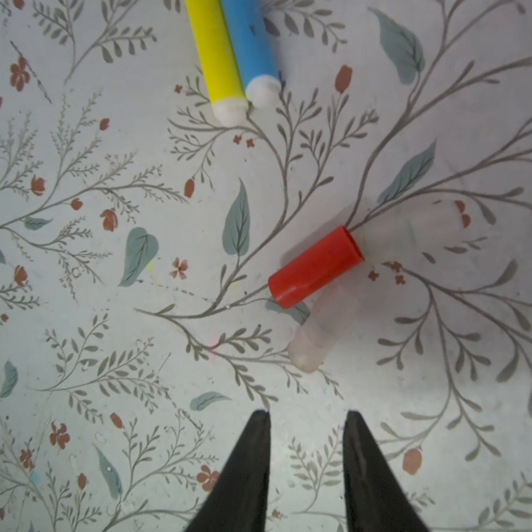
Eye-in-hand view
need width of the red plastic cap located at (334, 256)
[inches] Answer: 0.6
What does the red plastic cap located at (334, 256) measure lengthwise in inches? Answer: 1.6
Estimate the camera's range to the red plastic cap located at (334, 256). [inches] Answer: 4.5
